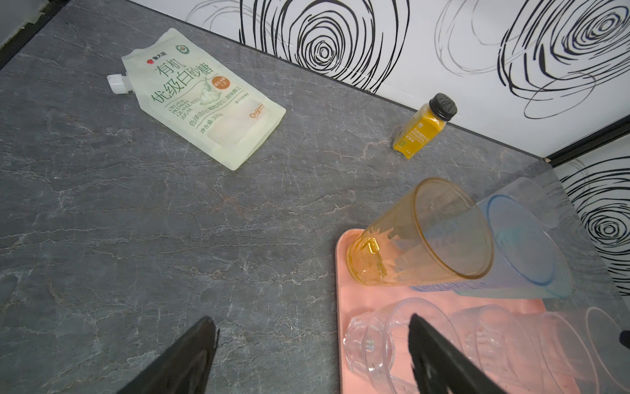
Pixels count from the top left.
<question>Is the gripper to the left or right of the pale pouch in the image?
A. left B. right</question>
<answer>B</answer>
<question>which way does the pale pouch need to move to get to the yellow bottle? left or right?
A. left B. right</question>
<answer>B</answer>
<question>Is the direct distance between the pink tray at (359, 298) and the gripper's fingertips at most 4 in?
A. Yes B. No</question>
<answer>B</answer>
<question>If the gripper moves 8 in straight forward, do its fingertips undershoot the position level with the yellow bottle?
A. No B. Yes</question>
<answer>B</answer>
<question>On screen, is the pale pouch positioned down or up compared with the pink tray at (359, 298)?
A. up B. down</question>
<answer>A</answer>
